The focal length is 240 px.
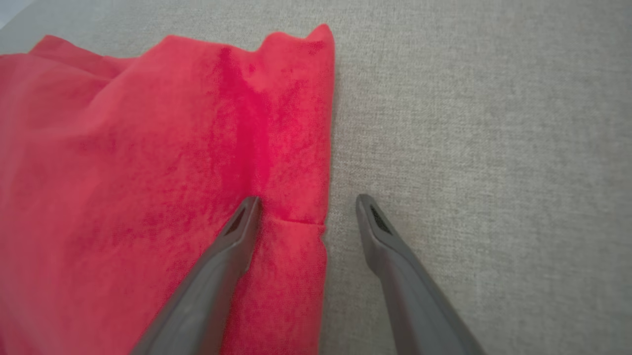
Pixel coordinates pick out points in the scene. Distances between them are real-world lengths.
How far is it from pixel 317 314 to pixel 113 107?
11.8cm

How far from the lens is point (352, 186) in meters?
0.103

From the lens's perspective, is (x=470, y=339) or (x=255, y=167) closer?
(x=470, y=339)

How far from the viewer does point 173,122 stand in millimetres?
98

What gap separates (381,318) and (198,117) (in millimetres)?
108

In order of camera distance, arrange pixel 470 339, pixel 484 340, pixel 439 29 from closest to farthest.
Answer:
pixel 470 339, pixel 484 340, pixel 439 29

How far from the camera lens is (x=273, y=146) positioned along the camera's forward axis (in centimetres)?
10.8

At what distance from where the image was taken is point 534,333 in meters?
0.076

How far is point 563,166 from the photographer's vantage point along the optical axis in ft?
0.290

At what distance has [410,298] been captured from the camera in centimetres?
6.4

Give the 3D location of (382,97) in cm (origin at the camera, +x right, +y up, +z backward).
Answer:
(3.1, 4.6, -11.3)

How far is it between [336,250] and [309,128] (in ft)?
0.173

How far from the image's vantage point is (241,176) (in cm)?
10.8

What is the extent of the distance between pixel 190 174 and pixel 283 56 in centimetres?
6.5

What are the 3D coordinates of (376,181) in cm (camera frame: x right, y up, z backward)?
(2.5, 0.6, -10.1)

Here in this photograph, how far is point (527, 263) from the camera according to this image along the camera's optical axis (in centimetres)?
8.2

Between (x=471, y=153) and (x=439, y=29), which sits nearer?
(x=471, y=153)

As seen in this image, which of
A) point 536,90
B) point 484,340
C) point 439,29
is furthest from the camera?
point 439,29

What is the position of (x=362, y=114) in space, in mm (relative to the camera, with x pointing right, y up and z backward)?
(21, 38, -112)

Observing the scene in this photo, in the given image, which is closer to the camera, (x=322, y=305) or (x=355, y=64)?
(x=322, y=305)

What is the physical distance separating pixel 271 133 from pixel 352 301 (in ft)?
0.256

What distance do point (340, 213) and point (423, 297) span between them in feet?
0.152

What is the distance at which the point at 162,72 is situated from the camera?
101mm
